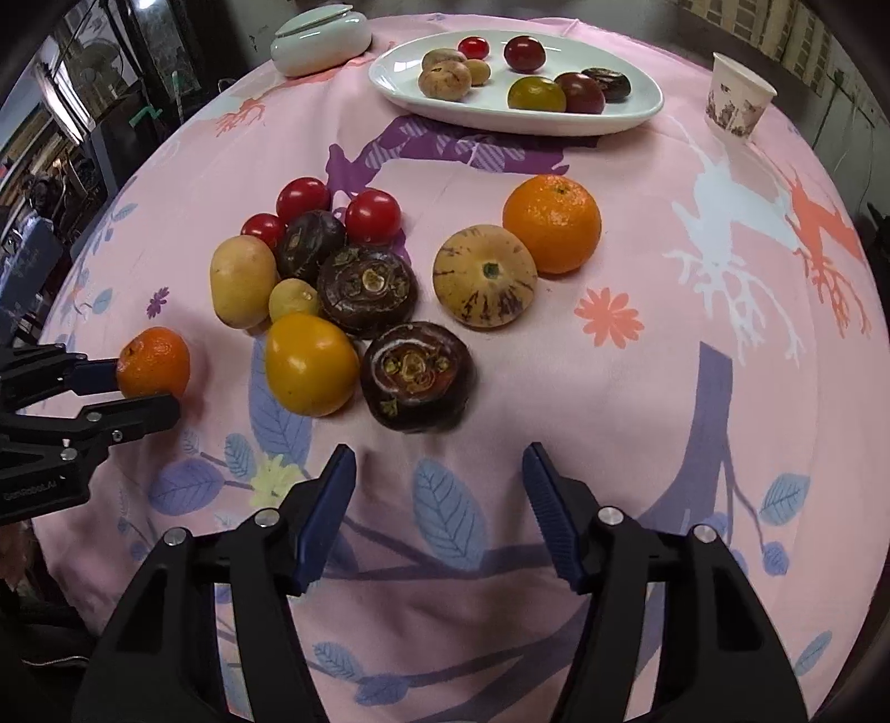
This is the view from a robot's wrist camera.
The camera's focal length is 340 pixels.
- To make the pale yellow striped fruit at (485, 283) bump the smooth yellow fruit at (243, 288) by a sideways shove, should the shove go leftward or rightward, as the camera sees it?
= leftward
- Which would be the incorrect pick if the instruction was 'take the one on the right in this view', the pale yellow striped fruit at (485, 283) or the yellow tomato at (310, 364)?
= the yellow tomato
